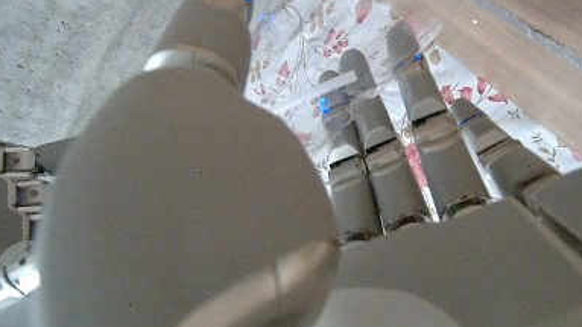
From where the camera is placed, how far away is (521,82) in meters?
0.307

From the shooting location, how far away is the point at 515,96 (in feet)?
1.231

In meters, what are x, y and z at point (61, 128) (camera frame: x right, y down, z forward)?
(-0.488, -0.072, 0.815)

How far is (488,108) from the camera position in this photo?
1.441 ft

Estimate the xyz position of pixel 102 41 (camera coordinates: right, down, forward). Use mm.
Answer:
(-367, -224, 727)

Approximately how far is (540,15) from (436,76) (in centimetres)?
33.7

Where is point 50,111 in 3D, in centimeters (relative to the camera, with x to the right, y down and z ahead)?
(-48.6, -10.1, 77.8)

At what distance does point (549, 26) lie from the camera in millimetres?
172

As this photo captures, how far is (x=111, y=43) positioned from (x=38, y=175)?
22.67 inches

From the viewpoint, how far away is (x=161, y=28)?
0.762 m

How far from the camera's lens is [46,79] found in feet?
2.397

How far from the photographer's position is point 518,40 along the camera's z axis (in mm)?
224

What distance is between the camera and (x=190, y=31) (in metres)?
0.085

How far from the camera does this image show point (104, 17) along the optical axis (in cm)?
69.6
